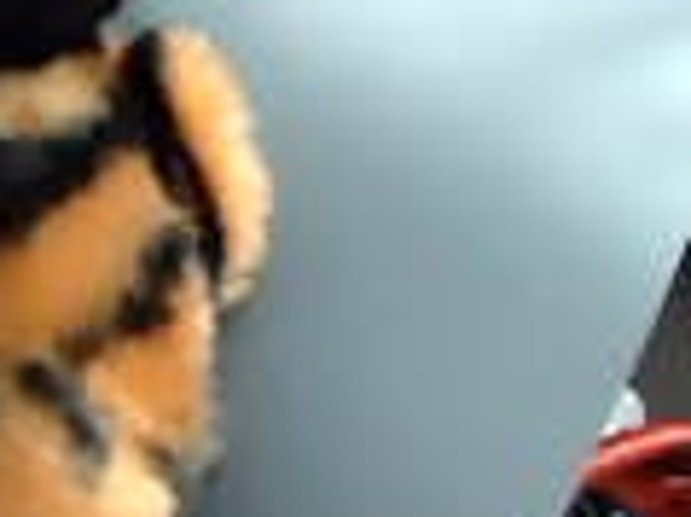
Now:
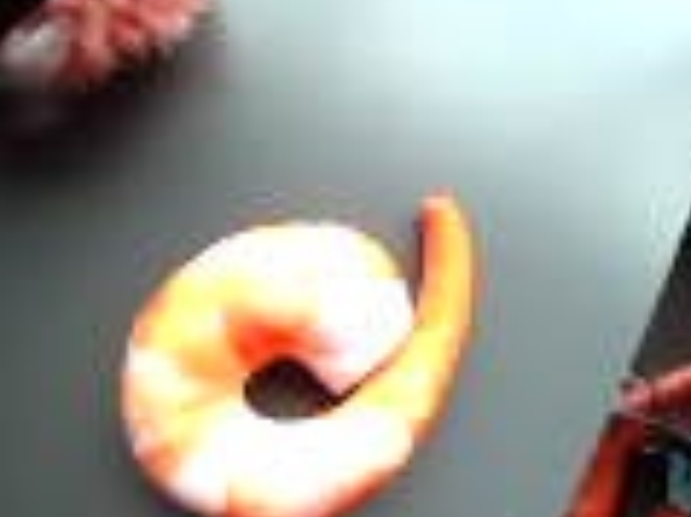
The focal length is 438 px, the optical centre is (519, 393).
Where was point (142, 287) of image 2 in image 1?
out of view
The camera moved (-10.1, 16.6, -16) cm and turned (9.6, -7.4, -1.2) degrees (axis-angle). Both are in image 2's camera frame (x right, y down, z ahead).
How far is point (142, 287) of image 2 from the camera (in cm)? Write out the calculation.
Same point in image 1: out of view, so can't triangulate
Estimated depth ≈ 13.7 cm
